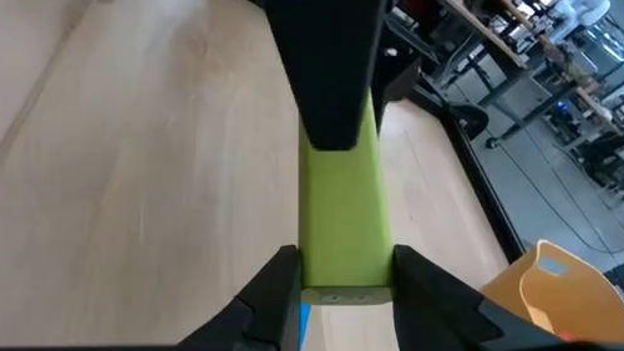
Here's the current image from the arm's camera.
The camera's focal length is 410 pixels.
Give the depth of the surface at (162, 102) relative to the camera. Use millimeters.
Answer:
285 millimeters
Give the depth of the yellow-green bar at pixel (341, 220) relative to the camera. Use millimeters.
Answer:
106 millimeters
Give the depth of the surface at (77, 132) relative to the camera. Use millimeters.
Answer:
226 millimeters
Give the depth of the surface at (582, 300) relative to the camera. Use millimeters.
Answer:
401 millimeters
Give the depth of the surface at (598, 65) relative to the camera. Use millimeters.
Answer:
3382 millimeters
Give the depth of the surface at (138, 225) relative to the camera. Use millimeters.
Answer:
214 millimeters
